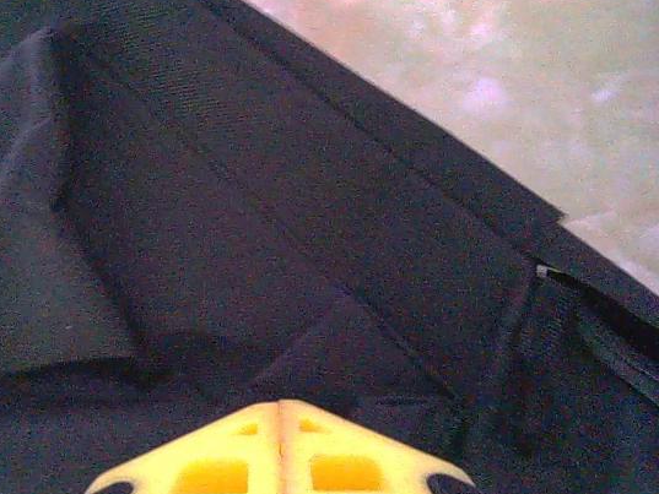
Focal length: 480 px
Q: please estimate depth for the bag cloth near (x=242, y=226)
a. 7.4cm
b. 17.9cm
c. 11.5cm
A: b
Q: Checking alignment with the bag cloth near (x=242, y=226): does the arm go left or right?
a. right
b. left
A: b
